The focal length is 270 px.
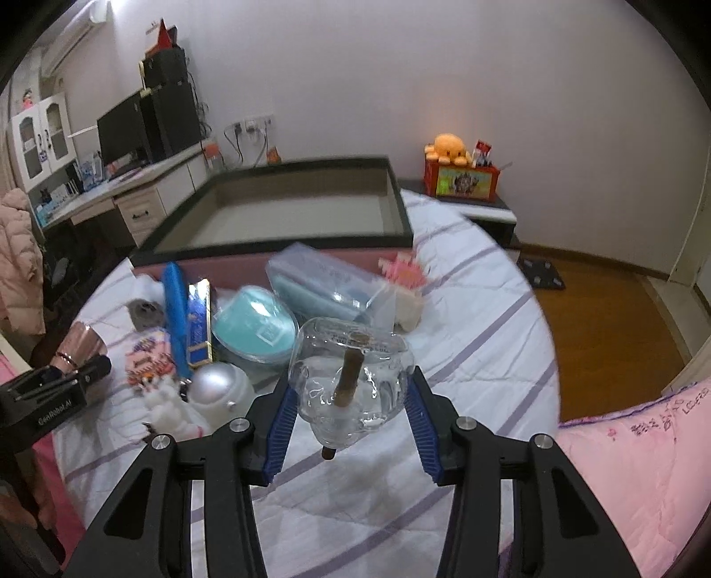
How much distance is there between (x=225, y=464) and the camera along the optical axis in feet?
0.187

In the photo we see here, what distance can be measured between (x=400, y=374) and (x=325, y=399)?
0.107 feet

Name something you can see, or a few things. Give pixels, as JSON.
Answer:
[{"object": "glass bottle", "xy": [351, 378]}]

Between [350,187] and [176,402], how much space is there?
36.9 cm

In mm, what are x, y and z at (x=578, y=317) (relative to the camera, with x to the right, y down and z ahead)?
(1195, 65, 1068)

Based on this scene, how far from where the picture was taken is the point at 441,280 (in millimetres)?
242

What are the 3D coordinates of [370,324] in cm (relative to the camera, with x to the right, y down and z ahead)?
(1.2, 1.2, 15.9)

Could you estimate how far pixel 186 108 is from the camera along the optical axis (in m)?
0.907

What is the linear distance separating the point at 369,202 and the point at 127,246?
243.1 centimetres

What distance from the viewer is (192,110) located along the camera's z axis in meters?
0.946

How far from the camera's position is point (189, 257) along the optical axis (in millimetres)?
215

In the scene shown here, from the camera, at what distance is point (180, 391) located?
161mm

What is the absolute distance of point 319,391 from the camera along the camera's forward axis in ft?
0.342

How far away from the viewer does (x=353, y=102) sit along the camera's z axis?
1.023m

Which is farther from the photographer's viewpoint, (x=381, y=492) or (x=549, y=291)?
(x=549, y=291)

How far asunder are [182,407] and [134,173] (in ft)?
4.544

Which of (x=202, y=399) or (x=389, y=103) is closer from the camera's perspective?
(x=202, y=399)

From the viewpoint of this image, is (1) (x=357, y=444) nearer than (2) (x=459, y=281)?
Yes
